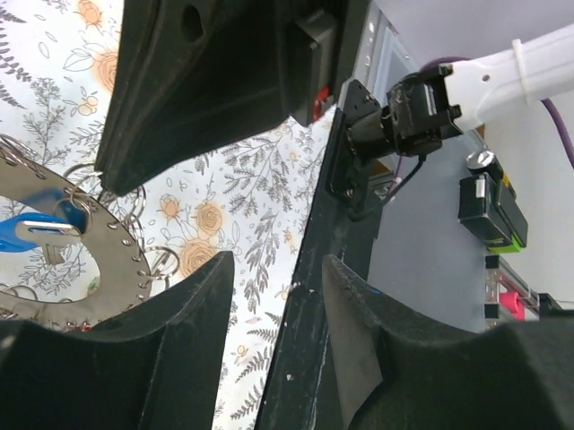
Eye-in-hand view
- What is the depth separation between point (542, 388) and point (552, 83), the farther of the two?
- 29.3cm
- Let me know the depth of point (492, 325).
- 69.0cm
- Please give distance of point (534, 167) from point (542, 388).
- 275.2cm
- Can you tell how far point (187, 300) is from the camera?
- 9.2cm
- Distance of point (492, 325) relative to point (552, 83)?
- 52.6cm
